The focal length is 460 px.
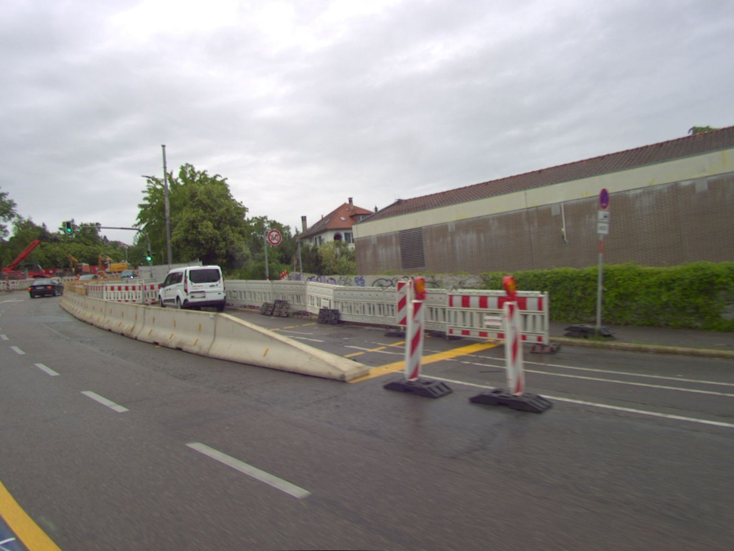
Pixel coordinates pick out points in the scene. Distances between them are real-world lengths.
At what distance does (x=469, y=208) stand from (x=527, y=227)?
301cm

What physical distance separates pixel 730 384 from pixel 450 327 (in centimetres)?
552

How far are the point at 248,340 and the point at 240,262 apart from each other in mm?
26066

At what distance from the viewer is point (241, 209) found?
35.7 m

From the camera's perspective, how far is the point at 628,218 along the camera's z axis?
751 inches

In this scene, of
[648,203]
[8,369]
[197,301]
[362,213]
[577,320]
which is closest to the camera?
[8,369]

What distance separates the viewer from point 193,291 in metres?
17.1

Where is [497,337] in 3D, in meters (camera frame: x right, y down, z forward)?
(2.64, 1.24, 9.61)

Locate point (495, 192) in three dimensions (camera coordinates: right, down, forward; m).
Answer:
(6.63, -4.21, 24.38)

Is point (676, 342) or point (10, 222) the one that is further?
point (10, 222)

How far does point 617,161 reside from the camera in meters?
22.2

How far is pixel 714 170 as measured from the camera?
17368 mm

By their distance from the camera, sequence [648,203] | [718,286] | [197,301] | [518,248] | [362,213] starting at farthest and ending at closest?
[362,213] → [518,248] → [648,203] → [197,301] → [718,286]

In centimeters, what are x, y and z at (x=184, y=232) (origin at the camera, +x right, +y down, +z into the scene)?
(-1301, -296, 3168)

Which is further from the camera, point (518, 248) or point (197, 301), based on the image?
point (518, 248)

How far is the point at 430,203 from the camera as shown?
2799 cm

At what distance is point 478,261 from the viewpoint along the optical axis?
75.2 ft

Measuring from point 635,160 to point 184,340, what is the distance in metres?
20.3

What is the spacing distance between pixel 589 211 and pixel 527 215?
8.23 feet

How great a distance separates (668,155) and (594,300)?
12104mm

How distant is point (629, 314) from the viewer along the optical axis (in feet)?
35.8

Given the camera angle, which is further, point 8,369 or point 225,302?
point 225,302

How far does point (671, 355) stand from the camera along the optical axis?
27.1 ft
